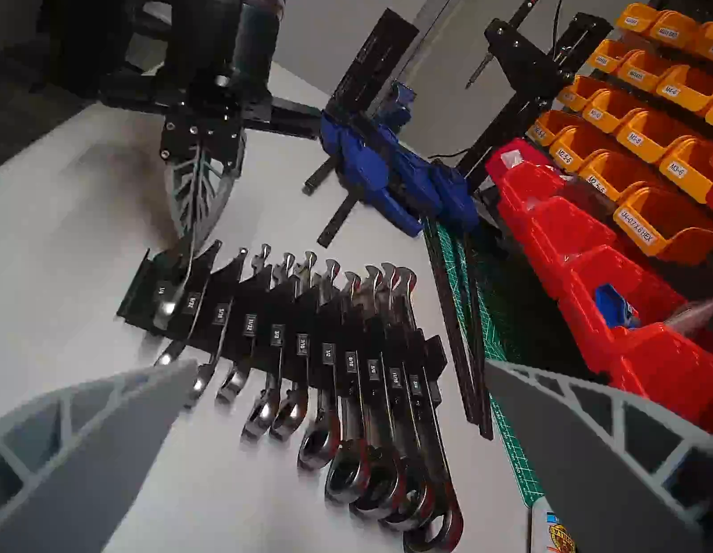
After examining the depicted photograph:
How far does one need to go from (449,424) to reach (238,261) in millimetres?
206

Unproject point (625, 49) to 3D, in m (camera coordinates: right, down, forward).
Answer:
(0.430, -0.354, 0.620)

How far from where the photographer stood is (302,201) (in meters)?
0.462

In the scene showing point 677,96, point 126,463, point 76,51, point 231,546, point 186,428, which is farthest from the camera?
point 76,51

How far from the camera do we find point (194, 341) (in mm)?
254

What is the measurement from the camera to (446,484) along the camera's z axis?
0.833 feet

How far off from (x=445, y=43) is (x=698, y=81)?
1959 mm

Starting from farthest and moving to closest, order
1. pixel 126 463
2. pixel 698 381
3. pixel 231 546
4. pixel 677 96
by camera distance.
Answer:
pixel 677 96, pixel 698 381, pixel 231 546, pixel 126 463

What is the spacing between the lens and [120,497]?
7.8cm

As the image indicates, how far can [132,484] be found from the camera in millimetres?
82

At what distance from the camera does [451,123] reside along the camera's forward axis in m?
2.118

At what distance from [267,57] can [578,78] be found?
628mm

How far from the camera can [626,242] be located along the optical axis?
49.3 cm

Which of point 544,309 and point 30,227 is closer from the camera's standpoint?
point 30,227

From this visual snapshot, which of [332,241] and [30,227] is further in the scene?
[332,241]

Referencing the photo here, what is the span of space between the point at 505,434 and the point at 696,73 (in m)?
0.516

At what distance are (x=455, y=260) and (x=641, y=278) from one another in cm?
22.9

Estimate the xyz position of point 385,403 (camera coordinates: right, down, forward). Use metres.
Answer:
(0.020, 0.083, 0.286)

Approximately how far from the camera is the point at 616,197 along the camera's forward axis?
0.514 metres

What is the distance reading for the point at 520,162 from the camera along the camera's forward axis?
2.033 feet

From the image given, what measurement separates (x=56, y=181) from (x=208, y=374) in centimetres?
18.2

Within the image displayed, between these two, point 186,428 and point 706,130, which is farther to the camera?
point 706,130

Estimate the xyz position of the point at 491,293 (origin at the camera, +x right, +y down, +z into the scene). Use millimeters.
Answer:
(178, 23, 572)
